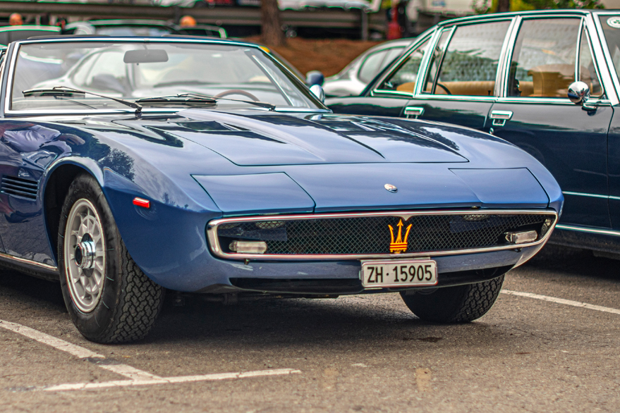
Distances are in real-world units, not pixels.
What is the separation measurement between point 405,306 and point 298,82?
1.36 metres

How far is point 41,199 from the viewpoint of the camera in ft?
17.6

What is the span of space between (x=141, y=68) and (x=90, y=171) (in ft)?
4.80

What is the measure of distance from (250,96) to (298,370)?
202 cm

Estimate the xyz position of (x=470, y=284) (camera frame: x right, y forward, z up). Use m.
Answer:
(0.71, 5.48, -0.34)

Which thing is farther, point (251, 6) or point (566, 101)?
point (251, 6)

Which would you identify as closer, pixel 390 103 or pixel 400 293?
pixel 400 293

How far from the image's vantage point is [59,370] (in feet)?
15.3

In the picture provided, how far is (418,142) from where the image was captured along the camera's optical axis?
5.51 metres

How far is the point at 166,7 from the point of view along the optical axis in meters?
24.1

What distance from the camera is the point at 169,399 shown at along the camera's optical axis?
14.0 feet

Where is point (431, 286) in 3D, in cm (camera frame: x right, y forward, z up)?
(49, 499, -32)

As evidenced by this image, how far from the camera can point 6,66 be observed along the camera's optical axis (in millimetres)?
6302

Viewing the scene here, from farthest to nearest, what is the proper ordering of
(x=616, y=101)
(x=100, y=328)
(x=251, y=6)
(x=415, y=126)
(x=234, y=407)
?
(x=251, y=6) > (x=616, y=101) > (x=415, y=126) > (x=100, y=328) > (x=234, y=407)

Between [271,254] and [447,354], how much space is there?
38.9 inches

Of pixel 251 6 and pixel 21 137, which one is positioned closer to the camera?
pixel 21 137

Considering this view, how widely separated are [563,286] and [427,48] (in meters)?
2.29

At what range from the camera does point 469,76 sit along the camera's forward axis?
8.40m

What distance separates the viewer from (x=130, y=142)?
4976 mm

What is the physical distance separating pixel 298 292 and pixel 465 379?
28.2 inches

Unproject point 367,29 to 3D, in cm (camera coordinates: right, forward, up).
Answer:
(127, 2690, 393)

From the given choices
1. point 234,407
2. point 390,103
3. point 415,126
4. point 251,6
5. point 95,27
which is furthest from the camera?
point 251,6

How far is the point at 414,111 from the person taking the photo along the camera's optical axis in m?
8.63
